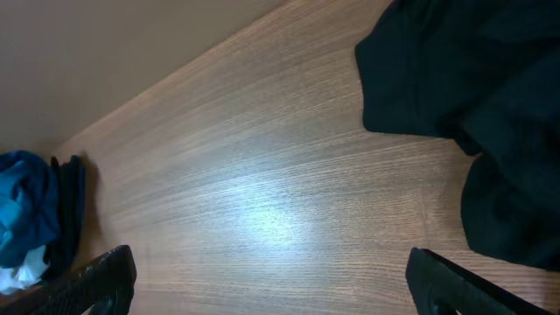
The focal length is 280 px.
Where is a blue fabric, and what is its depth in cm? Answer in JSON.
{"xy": [28, 178], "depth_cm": 58.2}
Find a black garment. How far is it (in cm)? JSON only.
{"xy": [458, 57], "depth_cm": 23.3}
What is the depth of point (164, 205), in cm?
48.5
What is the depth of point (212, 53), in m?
0.473
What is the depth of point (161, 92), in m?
0.545
